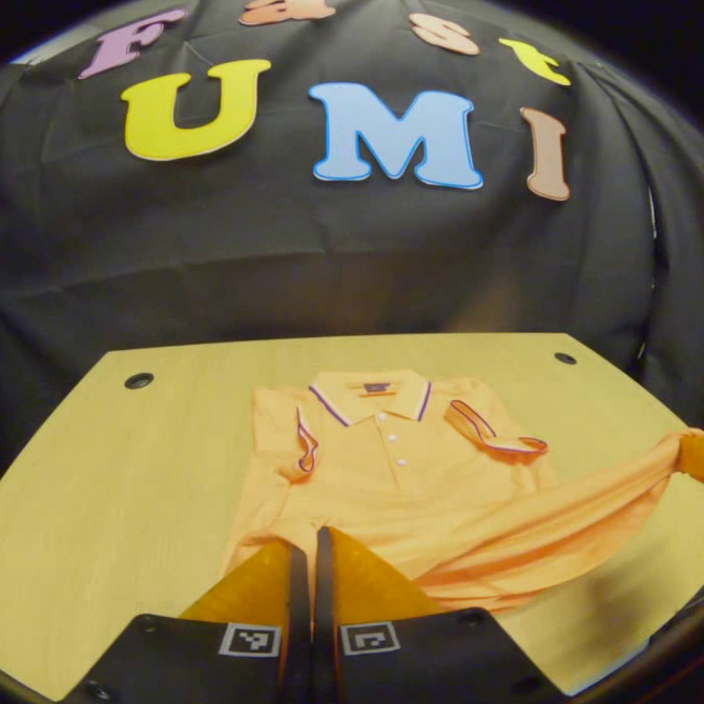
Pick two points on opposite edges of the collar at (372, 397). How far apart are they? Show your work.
Physical size ≈ 15.7 cm
Edge pixels: (320, 399), (429, 395)
Size in the image = √((429 - 320)² + (399 - 395)²) = 109 px
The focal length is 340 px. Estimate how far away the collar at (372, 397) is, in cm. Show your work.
Distance = focal length · physical size / size in the image = 340 · 15.7 / 109 = 49.0 cm
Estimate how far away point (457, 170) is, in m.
0.520
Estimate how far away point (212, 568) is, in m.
0.242
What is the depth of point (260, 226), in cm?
60.1
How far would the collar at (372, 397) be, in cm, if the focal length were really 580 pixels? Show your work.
Distance = focal length · physical size / size in the image = 580 · 15.7 / 109 = 83.5 cm
